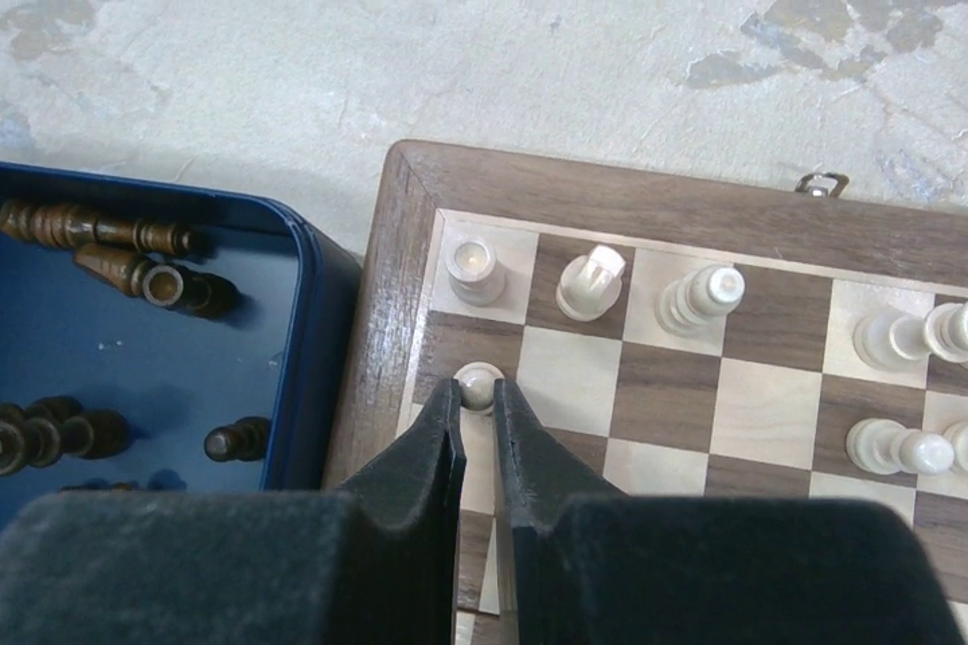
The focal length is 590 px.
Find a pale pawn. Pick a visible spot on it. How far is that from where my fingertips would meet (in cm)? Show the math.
Where the fingertips would meet: pixel (477, 391), depth: about 15.0 cm
Pale pawn: pixel (890, 449), depth: about 15.6 cm
Forward = object depth - fingertip depth = 15.6 - 15.0 = 0.6 cm
Right of the fingertips: about 11.2 cm
Down from the fingertips: about 1.7 cm
Straight-line distance = sqrt(forward^2 + right^2 + down^2) = sqrt(0.6^2 + 11.2^2 + 1.7^2) = 11.3 cm
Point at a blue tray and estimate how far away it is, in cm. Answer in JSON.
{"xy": [23, 332], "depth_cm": 21.7}
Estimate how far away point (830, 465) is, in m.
0.173
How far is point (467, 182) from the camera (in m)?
0.188
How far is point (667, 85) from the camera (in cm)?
21.3
